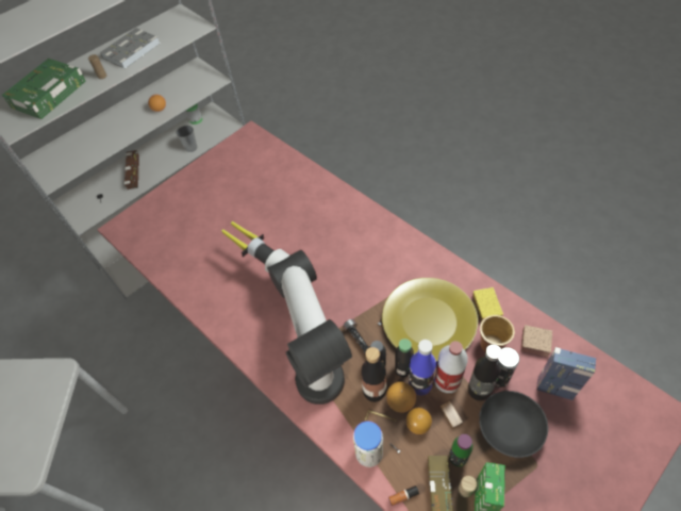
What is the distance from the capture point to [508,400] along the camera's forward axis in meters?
1.35

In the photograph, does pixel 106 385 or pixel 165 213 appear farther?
pixel 106 385

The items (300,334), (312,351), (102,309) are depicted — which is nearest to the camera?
(312,351)

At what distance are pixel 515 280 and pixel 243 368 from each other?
4.753 feet

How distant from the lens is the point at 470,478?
1.21 m

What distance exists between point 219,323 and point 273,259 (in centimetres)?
25.2

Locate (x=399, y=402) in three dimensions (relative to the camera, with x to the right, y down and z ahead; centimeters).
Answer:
(14.5, 36.1, 132.5)

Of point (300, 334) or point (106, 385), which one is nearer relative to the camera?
point (300, 334)

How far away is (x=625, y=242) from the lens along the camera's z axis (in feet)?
8.28

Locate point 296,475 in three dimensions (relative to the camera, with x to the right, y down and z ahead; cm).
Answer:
(-16.6, 82.4, 203.0)

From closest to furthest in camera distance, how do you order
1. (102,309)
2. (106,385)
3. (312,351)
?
1. (312,351)
2. (106,385)
3. (102,309)

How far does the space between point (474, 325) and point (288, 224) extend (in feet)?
2.18

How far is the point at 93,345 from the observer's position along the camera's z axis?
2403mm

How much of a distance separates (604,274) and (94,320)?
7.625ft

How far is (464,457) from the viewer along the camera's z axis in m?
1.22

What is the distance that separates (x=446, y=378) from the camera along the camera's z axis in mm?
1323

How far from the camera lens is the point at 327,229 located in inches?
67.94

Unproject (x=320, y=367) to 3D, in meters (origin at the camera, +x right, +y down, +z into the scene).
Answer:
(-0.041, 0.235, 1.132)

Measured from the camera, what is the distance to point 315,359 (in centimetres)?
112.5

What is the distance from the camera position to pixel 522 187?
2.75m

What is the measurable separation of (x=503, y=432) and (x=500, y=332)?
262 mm

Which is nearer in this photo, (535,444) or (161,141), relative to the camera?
(535,444)

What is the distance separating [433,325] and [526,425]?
1.130ft
